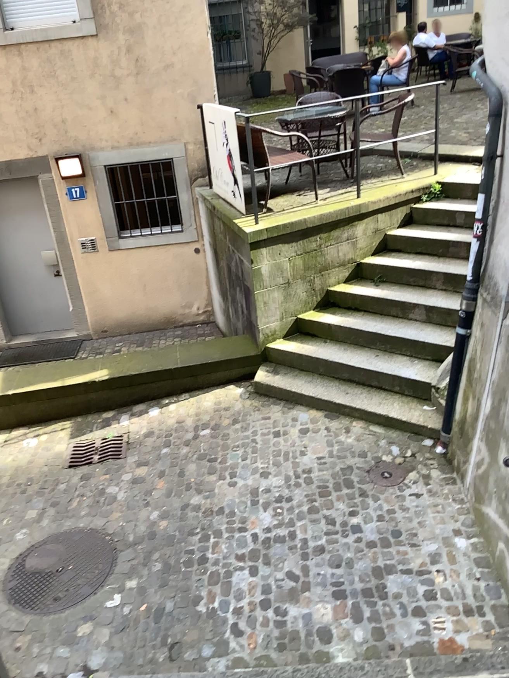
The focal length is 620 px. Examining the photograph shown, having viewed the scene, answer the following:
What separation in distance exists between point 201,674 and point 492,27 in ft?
13.0

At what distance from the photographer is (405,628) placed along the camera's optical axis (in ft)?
10.8

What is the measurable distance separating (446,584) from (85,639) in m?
2.05

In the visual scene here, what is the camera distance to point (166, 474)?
4815 mm

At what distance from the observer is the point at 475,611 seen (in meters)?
3.32

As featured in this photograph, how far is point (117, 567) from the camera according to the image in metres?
3.98

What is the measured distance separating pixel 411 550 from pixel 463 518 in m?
0.42

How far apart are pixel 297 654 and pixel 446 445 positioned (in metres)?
1.93

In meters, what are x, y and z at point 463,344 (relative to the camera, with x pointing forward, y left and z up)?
(4.22, -1.42, -0.03)

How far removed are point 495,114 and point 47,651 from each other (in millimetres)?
4019

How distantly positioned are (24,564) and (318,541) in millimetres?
1951

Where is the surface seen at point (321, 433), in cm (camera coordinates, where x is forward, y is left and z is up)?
(500, -54, -77)

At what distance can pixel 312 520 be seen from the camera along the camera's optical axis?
4111 mm

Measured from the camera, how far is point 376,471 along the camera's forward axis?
176 inches

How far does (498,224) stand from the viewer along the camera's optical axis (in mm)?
3691

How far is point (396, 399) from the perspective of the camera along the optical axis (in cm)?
501

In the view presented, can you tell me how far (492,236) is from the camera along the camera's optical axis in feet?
12.5

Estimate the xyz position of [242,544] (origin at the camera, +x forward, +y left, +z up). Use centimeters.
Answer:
(401, 8, -133)
